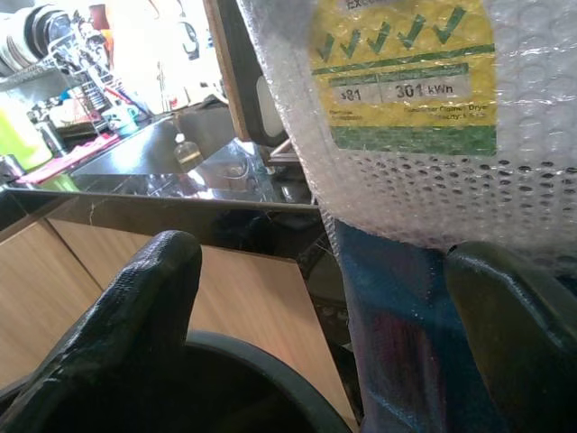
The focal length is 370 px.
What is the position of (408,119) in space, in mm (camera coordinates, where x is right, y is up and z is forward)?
(49, 39, 152)

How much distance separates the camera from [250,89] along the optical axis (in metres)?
0.378

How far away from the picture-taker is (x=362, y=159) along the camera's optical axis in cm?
18.7

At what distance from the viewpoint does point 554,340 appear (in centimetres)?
6.2

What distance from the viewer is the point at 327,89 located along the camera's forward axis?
169 mm

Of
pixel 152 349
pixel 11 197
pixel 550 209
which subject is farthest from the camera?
pixel 11 197

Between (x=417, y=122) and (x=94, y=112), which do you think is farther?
(x=94, y=112)

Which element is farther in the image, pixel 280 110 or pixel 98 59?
pixel 98 59

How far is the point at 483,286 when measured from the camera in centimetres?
8.2

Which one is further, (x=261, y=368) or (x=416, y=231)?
(x=416, y=231)

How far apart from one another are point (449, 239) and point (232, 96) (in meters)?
0.303

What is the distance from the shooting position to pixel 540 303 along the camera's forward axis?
6.6 centimetres

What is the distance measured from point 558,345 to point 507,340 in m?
0.014

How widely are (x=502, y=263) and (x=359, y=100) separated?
10.5 cm

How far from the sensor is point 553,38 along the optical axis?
4.24 inches

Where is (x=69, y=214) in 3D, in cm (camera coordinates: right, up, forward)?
(-57.2, 0.0, 93.1)

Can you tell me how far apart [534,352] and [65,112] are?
1.623m

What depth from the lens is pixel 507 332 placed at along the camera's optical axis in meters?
0.075

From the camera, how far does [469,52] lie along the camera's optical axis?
0.401 feet

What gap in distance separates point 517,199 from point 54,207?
1105 millimetres

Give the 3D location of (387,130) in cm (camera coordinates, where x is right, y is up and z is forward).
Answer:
(4.2, 3.7, 16.3)

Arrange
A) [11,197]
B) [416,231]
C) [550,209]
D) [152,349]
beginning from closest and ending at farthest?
[152,349] < [550,209] < [416,231] < [11,197]

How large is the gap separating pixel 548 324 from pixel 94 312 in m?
0.079
